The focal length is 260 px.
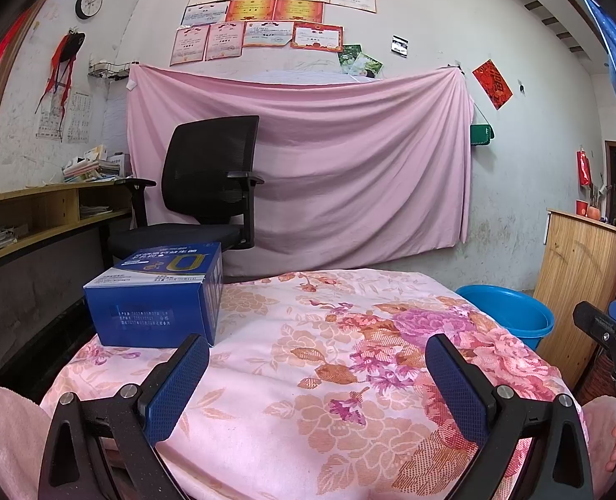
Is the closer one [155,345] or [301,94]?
[155,345]

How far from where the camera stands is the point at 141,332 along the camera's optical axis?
216 millimetres

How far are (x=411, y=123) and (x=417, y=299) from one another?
1.134 metres

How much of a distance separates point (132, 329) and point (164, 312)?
4.8 centimetres

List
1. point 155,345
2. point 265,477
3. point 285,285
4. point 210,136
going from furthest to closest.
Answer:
point 210,136 → point 285,285 → point 155,345 → point 265,477

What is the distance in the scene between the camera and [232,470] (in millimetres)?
107

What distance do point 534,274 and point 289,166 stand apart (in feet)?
7.270

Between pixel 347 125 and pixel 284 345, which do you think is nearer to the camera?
pixel 284 345

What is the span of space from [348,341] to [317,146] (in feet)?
3.568

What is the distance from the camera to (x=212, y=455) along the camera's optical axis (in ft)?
0.377

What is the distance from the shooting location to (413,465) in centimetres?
10.2

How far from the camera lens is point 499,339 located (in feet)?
0.825

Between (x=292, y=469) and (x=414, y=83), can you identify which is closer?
(x=292, y=469)

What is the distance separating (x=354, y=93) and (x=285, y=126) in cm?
39.9

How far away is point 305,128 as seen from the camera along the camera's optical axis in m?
1.126

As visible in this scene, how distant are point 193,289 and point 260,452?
0.504ft

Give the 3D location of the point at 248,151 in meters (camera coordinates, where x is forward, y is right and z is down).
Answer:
(0.971, -0.242, -0.400)

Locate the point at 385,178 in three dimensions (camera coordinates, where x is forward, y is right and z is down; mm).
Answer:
(1240, 392, -368)

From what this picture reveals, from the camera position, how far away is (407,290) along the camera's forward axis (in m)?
0.458

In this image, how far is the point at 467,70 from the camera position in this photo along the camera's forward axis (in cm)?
114.6

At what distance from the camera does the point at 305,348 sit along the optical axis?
24.6cm

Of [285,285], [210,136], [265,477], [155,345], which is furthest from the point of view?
[210,136]

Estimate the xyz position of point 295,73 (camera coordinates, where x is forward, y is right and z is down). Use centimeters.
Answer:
(108.9, -6.8, -90.3)
